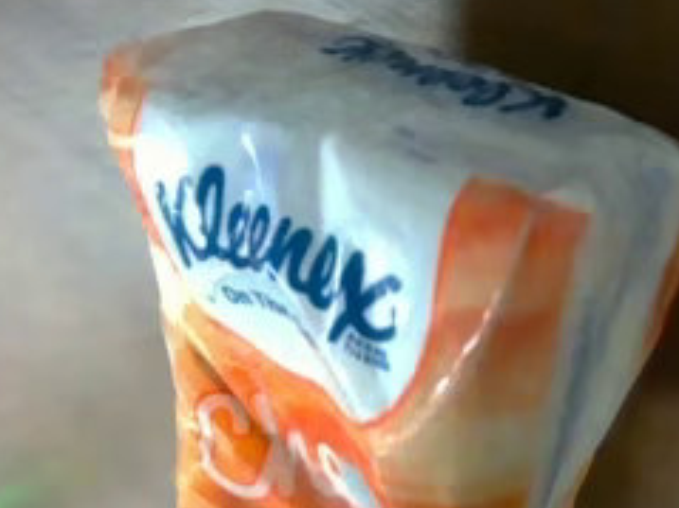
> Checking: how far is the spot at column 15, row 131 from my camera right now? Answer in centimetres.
19.2 centimetres
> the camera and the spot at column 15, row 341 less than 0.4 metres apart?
Yes
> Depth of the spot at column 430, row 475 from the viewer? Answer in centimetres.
7.5 centimetres
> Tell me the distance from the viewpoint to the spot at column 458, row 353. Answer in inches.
2.8 inches
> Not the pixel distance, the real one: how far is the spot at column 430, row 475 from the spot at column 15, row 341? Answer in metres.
0.181 metres
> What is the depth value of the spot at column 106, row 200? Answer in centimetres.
17.5 centimetres
